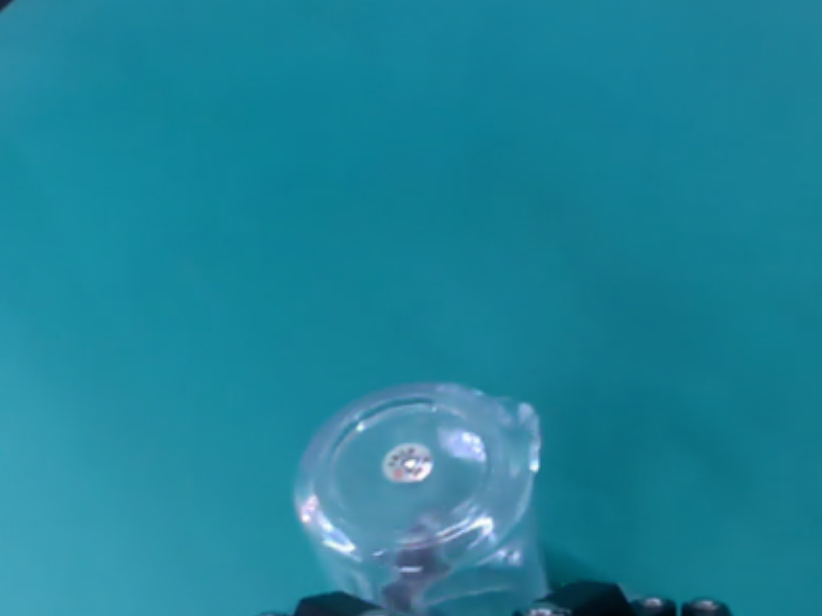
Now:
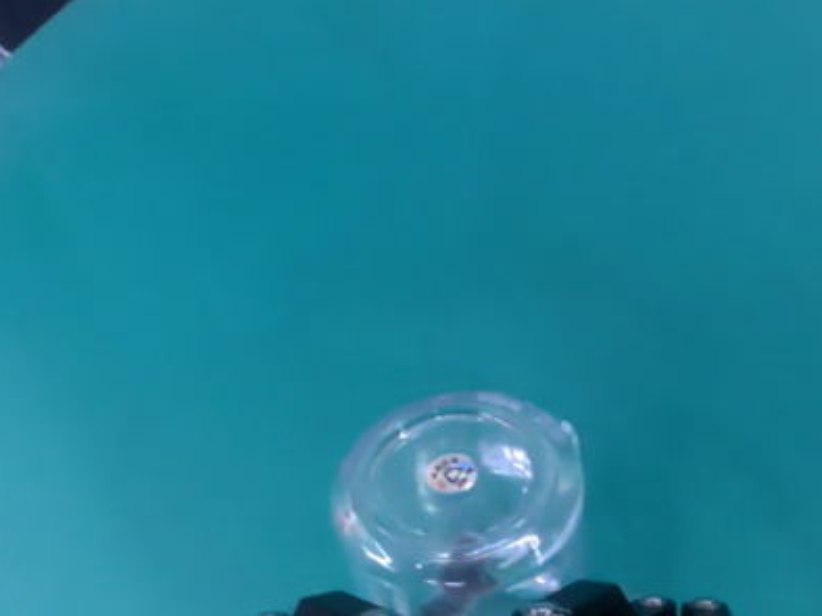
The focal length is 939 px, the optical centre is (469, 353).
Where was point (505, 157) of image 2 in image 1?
[478, 138]
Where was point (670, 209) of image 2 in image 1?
[639, 193]
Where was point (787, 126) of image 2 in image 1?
[755, 112]
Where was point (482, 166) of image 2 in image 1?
[456, 146]
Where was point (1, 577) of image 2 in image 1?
out of view
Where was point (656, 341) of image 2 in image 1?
[621, 323]
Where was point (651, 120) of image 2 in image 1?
[622, 103]
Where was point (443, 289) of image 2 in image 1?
[416, 268]
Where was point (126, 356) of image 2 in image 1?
[105, 329]
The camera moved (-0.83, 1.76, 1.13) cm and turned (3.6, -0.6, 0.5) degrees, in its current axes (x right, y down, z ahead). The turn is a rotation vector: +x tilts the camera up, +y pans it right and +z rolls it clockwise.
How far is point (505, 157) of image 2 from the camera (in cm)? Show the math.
Match in image 1: (478, 138)
Lens distortion: small
Without the rotation = (478, 138) rotated by (-3.6, 0.6, -0.5) degrees = (486, 199)
Shift in y = 199 − 157 = 42 px
Pixels from centre = 199 − 353 = -154 px
Depth = (focal length × move down − pixels from centre × move ahead) / shift = (939 × 1.76 − (-154) × 1.13) / 42 = (1652.64 − (-174.02)) / 42 = 1826.66 / 42 = 43.5 cm
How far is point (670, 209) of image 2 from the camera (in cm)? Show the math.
Match in image 1: (639, 193)
Lens distortion: small
Without the rotation = (639, 193) rotated by (-3.6, 0.6, -0.5) degrees = (647, 251)
Shift in y = 251 − 209 = 42 px
Pixels from centre = 251 − 353 = -102 px
Depth = (focal length × move down − pixels from centre × move ahead) / shift = (939 × 1.76 − (-102) × 1.13) / 42 = (1652.64 − (-115.26)) / 42 = 1767.9 / 42 = 42.1 cm
